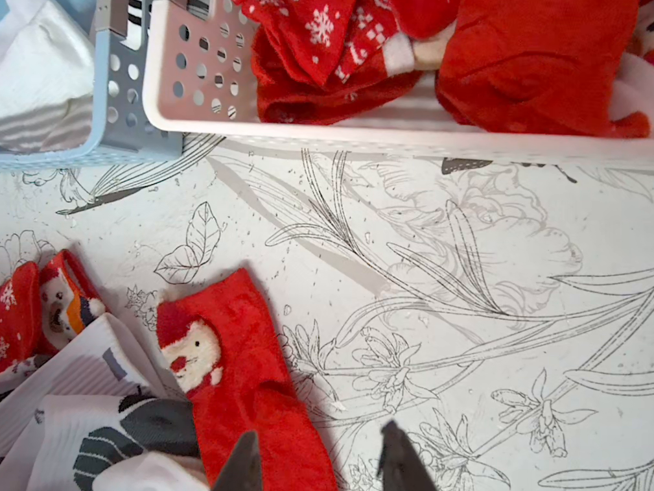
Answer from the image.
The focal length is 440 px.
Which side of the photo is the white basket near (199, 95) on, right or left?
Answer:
Left.
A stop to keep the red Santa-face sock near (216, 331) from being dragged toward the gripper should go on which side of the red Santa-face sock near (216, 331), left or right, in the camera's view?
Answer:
Right.
